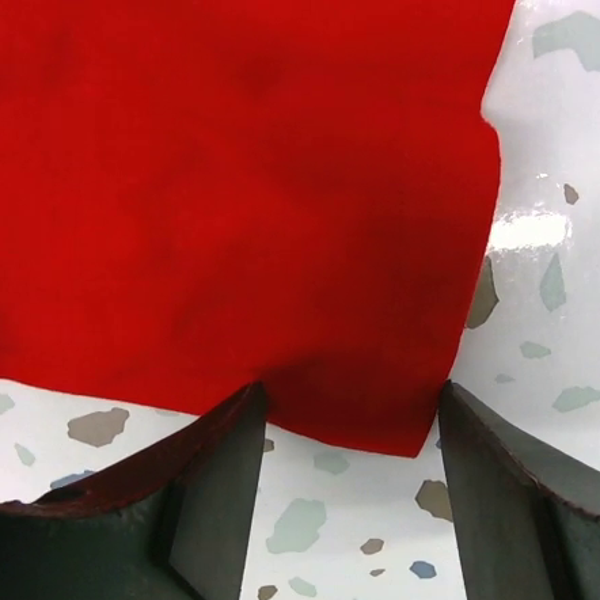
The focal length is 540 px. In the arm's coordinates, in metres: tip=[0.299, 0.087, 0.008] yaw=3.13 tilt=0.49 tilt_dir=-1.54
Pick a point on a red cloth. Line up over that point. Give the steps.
Red cloth: at (179, 201)
Spot straight below the gripper: (350, 397)
Offset right in the picture ≈ -0.041 m
Offset up in the picture ≈ 0.054 m
Picture right, in the arm's axes = (cos(yaw), sin(yaw)) = (cos(3.13), sin(3.13)) = (-1.000, 0.012)
Picture up, in the arm's axes = (-sin(yaw), cos(yaw)) = (-0.012, -1.000)
Move = offset right × picture right + offset up × picture up = -0.041 × (-1.000, 0.012) + 0.054 × (-0.012, -1.000) = (0.040, -0.054) m
Goal = tip + move = (0.299, 0.087) + (0.040, -0.054) = (0.339, 0.033) m
Length of the move = √(0.040² + (-0.054)²) = 0.067 m
Lined up before the move (within 0.02 m)? 0.067 ≥ 0.02, so no
